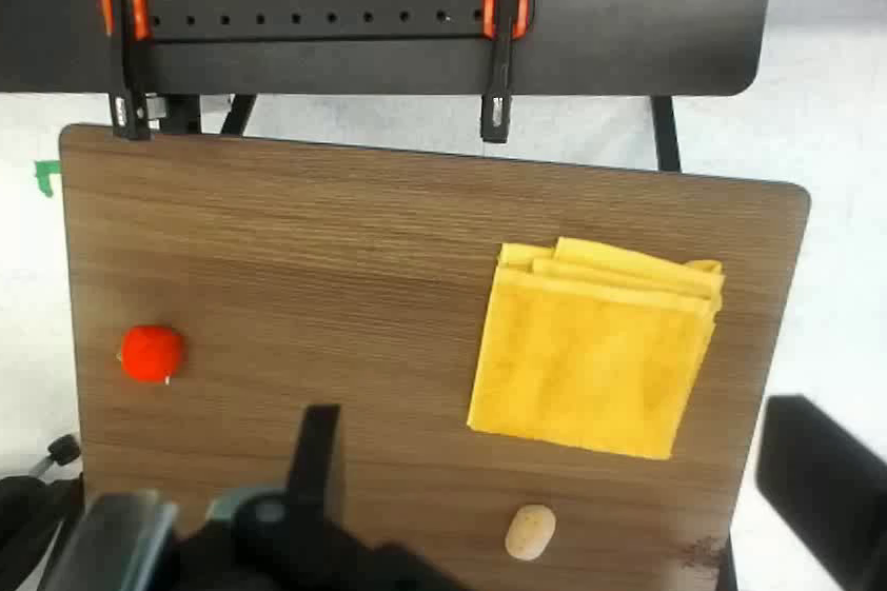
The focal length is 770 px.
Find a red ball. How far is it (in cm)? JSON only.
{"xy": [152, 355], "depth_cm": 68.6}
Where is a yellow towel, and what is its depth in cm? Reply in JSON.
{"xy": [592, 359], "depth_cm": 67.8}
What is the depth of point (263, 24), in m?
0.605
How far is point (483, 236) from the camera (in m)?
0.660
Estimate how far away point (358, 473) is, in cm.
75.0
